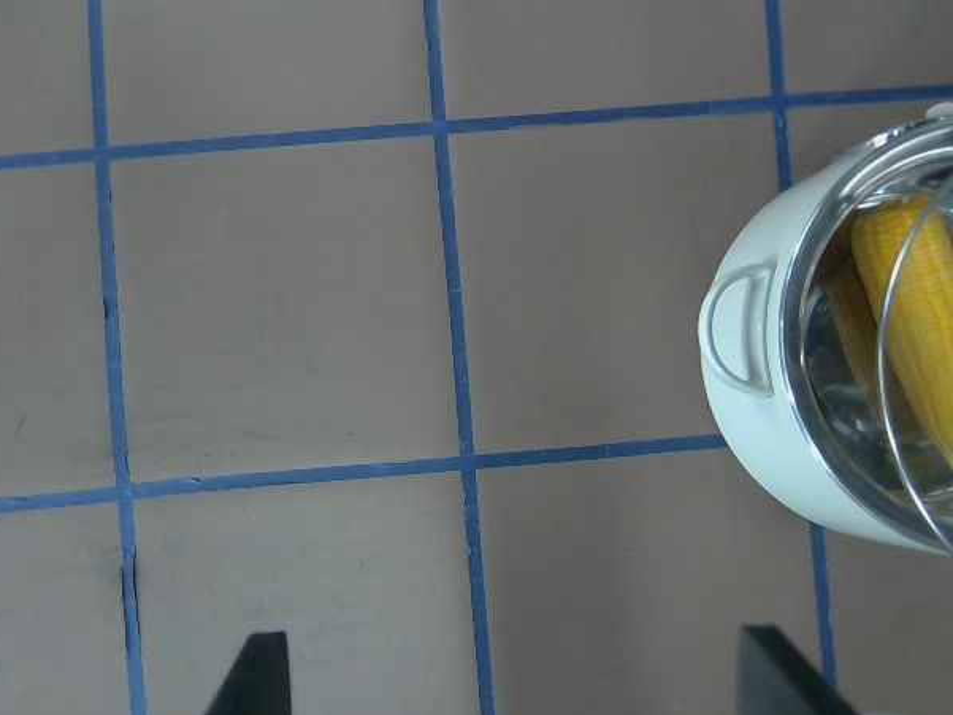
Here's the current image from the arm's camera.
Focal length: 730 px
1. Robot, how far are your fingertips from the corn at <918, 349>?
38.4 cm from the fingertips.
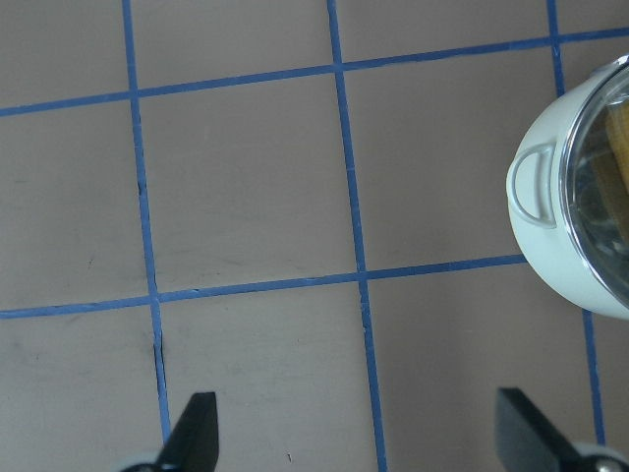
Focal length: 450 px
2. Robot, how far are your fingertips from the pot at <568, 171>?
30.4 cm from the fingertips.
